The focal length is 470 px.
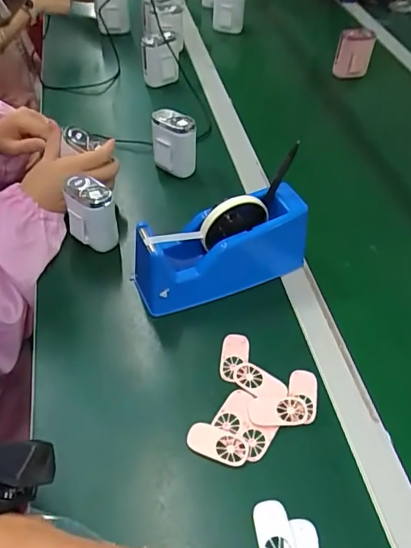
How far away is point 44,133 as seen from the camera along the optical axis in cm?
63.4

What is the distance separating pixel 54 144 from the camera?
62.7 cm

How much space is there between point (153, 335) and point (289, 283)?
180 millimetres

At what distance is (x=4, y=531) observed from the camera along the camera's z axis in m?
0.278

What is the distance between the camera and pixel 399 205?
3.349 ft

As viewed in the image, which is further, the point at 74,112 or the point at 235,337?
the point at 74,112

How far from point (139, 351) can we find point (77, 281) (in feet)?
0.491

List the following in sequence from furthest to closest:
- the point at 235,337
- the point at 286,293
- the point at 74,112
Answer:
the point at 74,112, the point at 286,293, the point at 235,337

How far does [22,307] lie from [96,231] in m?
0.129

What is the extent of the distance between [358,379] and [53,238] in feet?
1.350

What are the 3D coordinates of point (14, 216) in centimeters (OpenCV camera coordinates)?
(-23.8, -7.1, 58.5)

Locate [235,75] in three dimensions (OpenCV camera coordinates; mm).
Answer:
(79, -530, 1253)

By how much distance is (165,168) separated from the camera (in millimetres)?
717

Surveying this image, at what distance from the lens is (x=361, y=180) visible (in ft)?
3.386

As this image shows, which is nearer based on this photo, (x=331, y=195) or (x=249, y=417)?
(x=249, y=417)

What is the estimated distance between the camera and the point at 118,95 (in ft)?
3.098

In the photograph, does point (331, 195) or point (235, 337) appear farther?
point (331, 195)

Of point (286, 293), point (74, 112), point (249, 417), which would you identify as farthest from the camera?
point (74, 112)

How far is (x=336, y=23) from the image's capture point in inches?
45.42

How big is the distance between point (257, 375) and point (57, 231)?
324mm

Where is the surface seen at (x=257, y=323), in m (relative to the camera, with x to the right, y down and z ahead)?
(0.063, 0.060, 0.565)

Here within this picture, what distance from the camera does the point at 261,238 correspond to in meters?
0.525

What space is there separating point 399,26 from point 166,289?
1.074 metres
